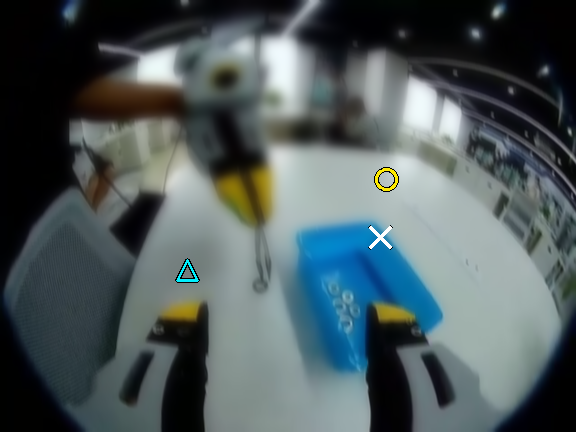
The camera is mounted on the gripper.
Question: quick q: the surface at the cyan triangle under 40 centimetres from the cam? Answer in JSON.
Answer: {"value": true}

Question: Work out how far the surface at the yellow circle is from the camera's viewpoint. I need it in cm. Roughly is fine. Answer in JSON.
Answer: {"value_cm": 54}

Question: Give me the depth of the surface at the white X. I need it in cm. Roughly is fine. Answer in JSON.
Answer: {"value_cm": 24}

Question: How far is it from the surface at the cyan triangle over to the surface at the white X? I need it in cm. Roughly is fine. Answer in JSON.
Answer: {"value_cm": 27}

